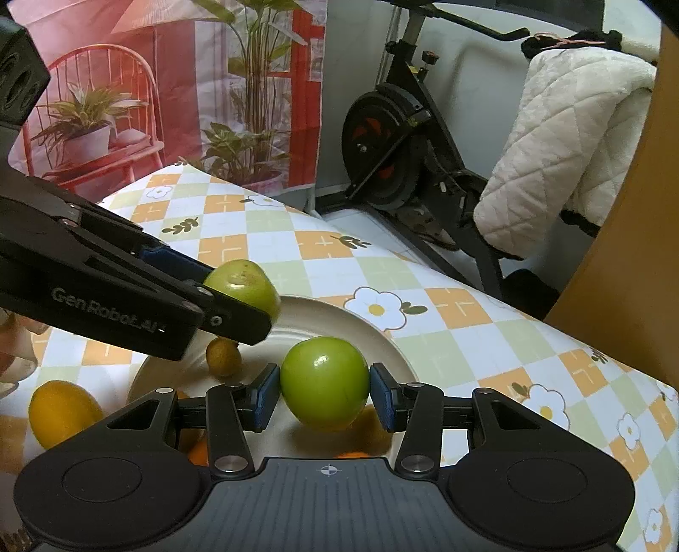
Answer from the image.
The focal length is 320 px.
what is distance of the plate @ (339, 316) to the camera
Approximately 24.2 centimetres.
Where along the depth axis is the patterned tablecloth @ (446, 331), counting from the camera?
Somewhere near 27.0 centimetres.
How far do you reckon the patterned tablecloth @ (446, 331) is from the plate @ (339, 316)?
It's about 10.3 centimetres.
Depth check: which is nearer the camera, pixel (204, 270) or pixel (380, 282)?
Pixel (204, 270) is the nearer one.
